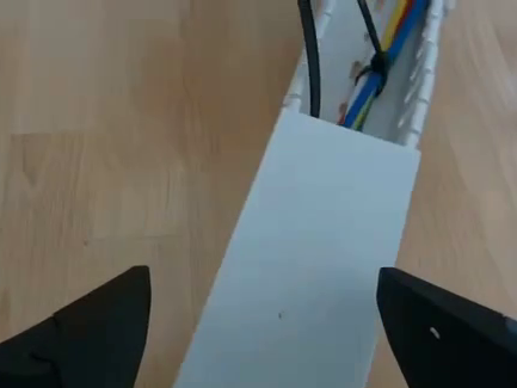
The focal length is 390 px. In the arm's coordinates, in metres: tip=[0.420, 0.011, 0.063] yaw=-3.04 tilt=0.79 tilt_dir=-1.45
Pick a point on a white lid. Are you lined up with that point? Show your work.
White lid: pixel (303, 275)
Spot straight below the gripper: (259, 284)
Gap right in the image ≈ 0.012 m
Gap up in the image ≈ 0.003 m
Image right, in the arm's axes = (cos(yaw), sin(yaw)) = (cos(-3.04), sin(-3.04)) = (-0.995, -0.101)
Image up, in the arm's axes = (-sin(yaw), cos(yaw)) = (0.101, -0.995)
Move = gap right × image right + gap up × image up = 0.012 × (-0.995, -0.101) + 0.003 × (0.101, -0.995) = (-0.012, -0.004) m
Target = tip + move = (0.420, 0.011) + (-0.012, -0.004) = (0.408, 0.007) m
Distance to move = √((-0.012)² + (-0.004)²) = 0.013 m
Lined up (within 0.02 m)? 0.013 < 0.02, so yes
